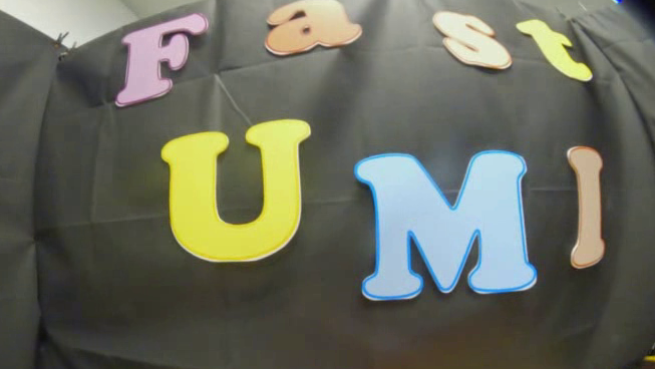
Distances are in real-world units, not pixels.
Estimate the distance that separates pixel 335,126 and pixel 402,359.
63.9 cm

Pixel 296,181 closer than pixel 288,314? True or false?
False

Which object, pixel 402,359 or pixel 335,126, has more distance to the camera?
Pixel 335,126

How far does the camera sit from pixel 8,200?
68.2 cm

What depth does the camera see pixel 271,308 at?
65.2 cm

